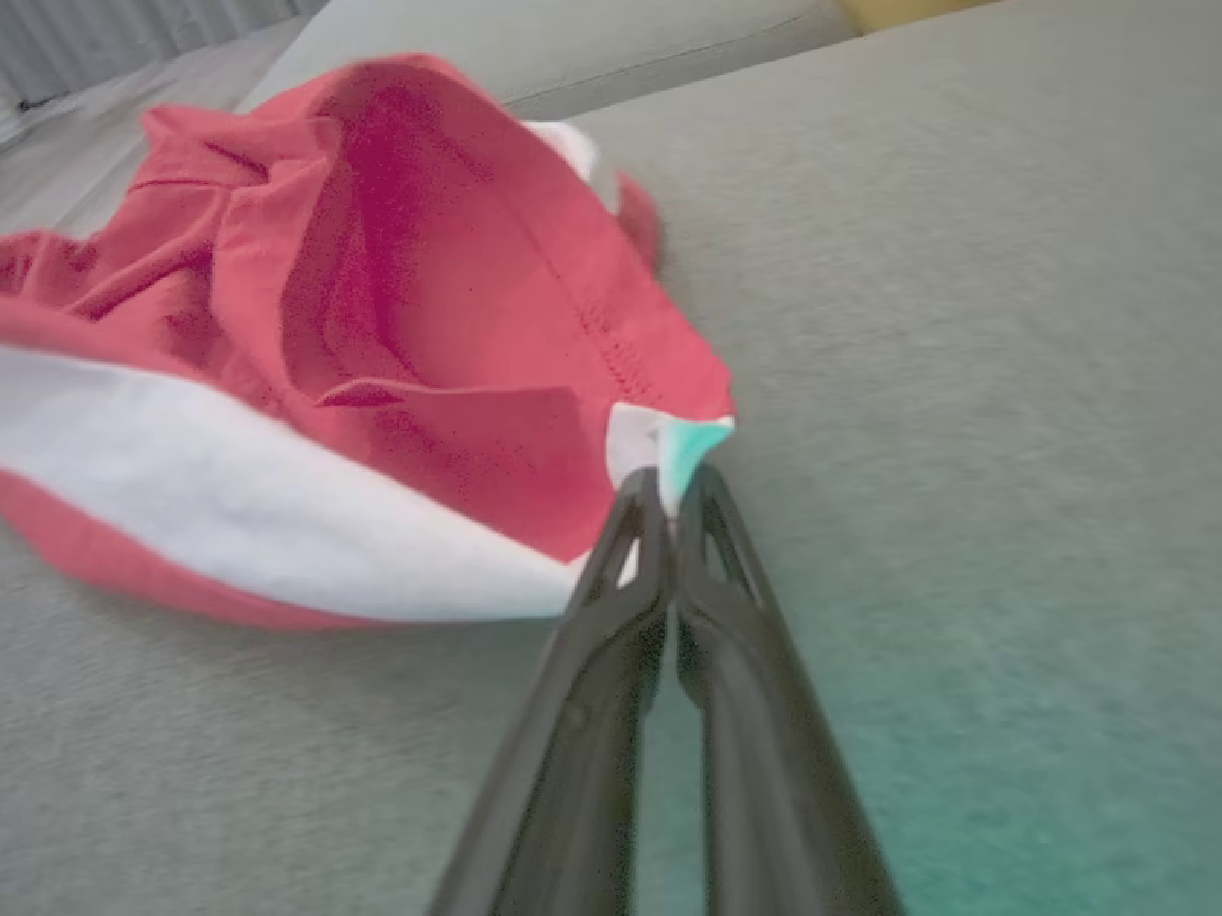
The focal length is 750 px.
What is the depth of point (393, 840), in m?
0.125
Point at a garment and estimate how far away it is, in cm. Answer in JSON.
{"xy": [302, 400], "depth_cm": 16.4}
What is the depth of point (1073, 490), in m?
0.144
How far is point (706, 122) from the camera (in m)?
0.305
